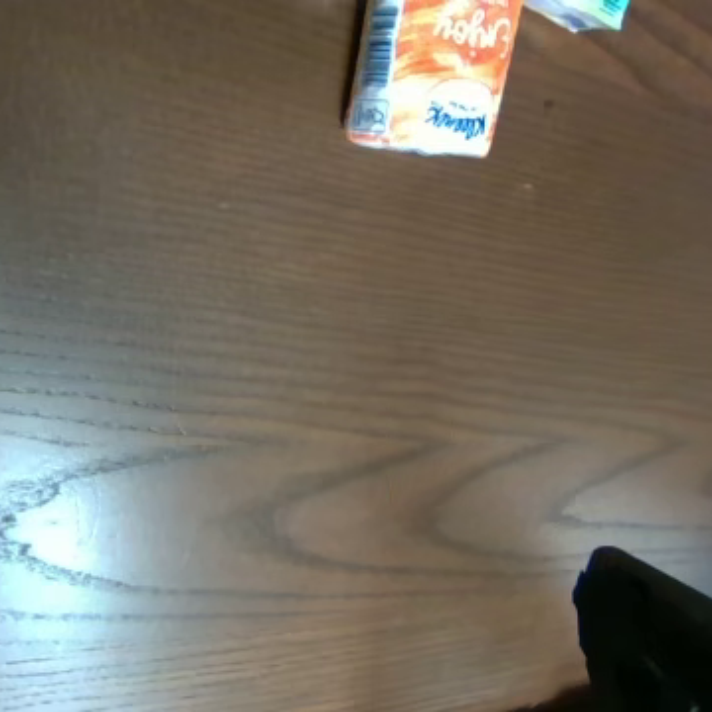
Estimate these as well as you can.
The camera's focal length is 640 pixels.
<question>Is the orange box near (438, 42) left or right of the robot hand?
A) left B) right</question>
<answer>B</answer>
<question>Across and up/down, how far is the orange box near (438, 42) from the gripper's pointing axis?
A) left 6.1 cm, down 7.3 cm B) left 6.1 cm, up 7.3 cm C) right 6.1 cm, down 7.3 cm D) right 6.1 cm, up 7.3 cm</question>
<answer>D</answer>
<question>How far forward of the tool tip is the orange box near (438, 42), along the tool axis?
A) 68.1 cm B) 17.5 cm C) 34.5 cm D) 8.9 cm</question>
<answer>B</answer>
